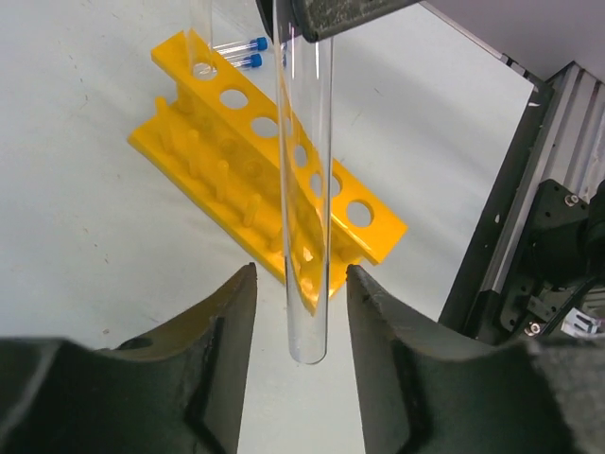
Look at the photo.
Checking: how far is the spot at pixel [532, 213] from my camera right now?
418 mm.
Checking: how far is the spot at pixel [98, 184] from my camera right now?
318 mm.
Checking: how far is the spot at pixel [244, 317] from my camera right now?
113 mm.
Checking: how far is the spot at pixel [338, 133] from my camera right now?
394 mm.
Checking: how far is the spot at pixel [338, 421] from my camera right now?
311 mm.
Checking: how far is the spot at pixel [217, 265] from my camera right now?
324 mm.
